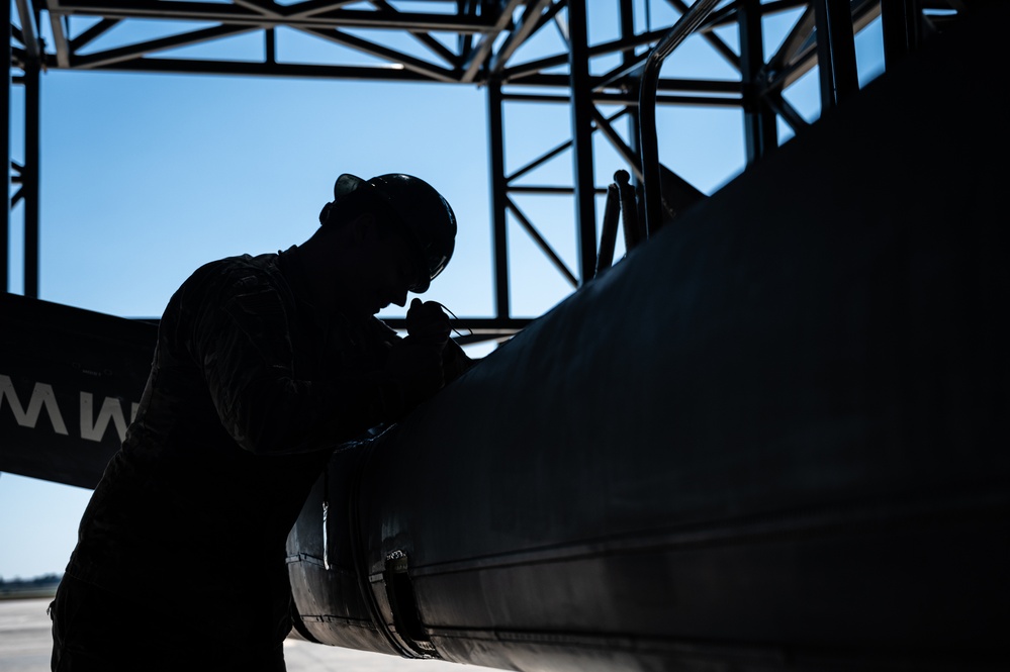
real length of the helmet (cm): 28
